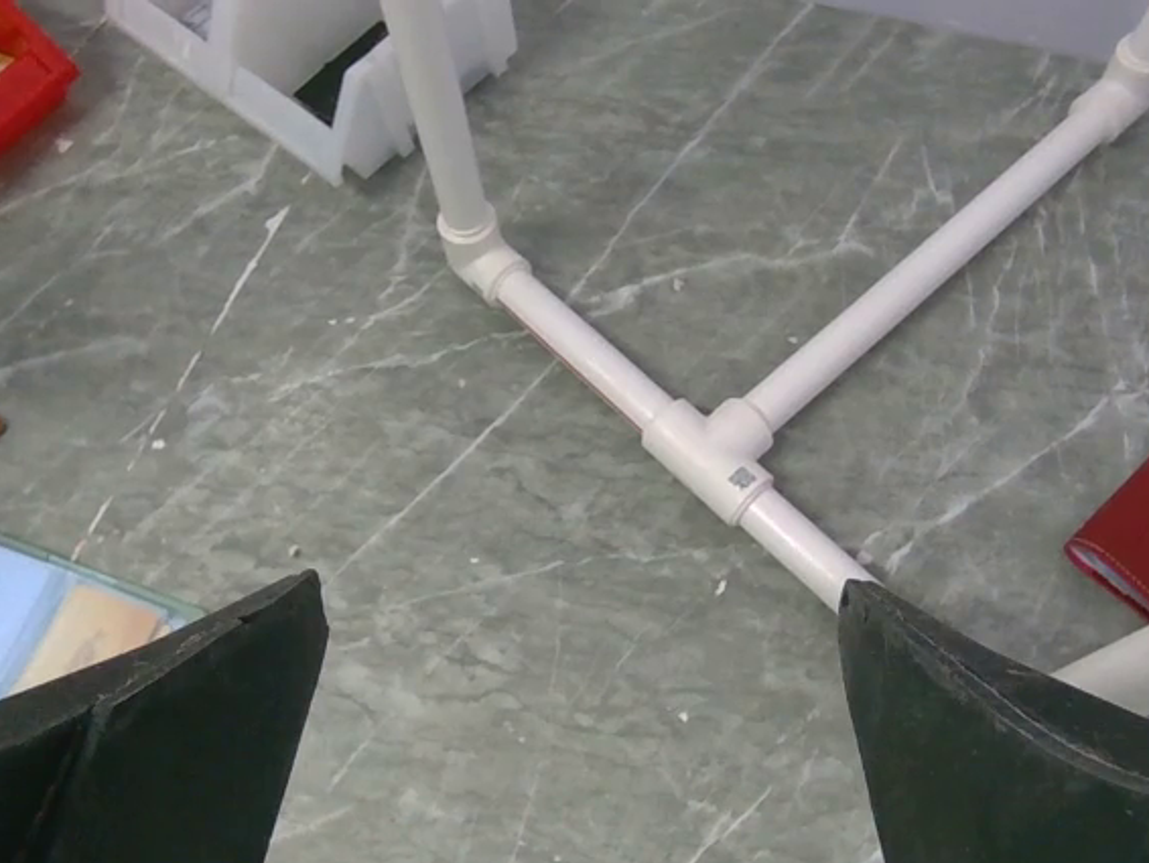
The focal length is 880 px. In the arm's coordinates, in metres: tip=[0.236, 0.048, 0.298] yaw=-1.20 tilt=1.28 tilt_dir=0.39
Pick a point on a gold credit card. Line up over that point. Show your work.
Gold credit card: pixel (102, 624)
Going straight down, the gripper lands at: (651, 767)
Error right in the picture: about -0.284 m
Error up in the picture: about 0.071 m
Picture right, in the arm's axes = (cos(yaw), sin(yaw)) = (cos(-1.20), sin(-1.20)) = (0.362, -0.932)
Picture up, in the arm's axes = (-sin(yaw), cos(yaw)) = (0.932, 0.362)
Move = error right * picture right + error up * picture up = -0.284 * (0.362, -0.932) + 0.071 * (0.932, 0.362) = (-0.037, 0.290) m
Goal = tip + move = (0.236, 0.048) + (-0.037, 0.290) = (0.199, 0.338) m
Length of the move = sqrt((-0.037)^2 + 0.290^2) = 0.292 m
Already lined up (within 0.02 m)? 0.292 >= 0.02, so no
